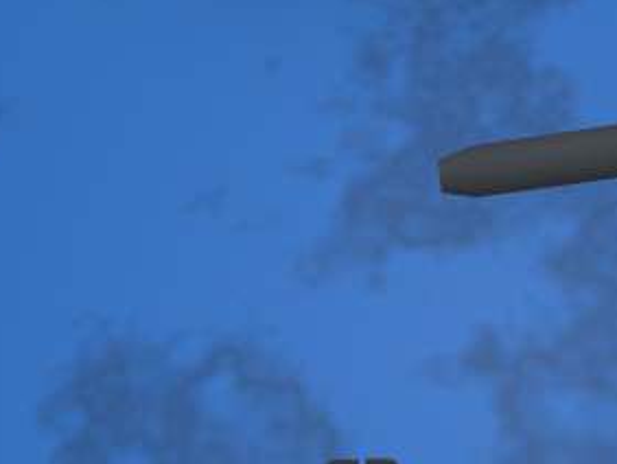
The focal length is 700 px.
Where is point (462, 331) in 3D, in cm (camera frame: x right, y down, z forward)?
(3.0, 1.9, 13.0)

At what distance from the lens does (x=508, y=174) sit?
0.437 feet

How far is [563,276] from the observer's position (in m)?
0.130

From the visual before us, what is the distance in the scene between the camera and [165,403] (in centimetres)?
14.1

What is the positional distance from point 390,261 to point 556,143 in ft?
0.130

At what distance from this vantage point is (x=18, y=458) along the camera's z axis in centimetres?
14.4

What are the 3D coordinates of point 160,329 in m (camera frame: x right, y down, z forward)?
(-0.031, 0.021, 0.149)

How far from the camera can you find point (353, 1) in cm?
17.5

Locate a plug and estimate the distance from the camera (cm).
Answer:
(567, 158), 13.0 cm

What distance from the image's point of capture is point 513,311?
0.425 ft

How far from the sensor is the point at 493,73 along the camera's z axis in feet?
0.509

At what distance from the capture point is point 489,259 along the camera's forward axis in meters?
0.136
